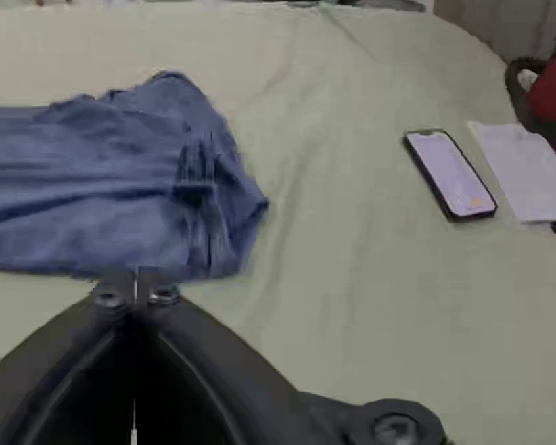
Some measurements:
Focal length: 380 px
What distance separates the point at (140, 128) from the camera in centimetres? Digits only. Answer: 43
What is the distance between the camera and the point at (390, 214) in centimetres? Digits only. Answer: 43
Let me know the depth of the point at (118, 159). Answer in centimetres. Digits only. Answer: 40
Is the point at (159, 217) less than 50 centimeters away from where the picture was taken? Yes or no? Answer: yes
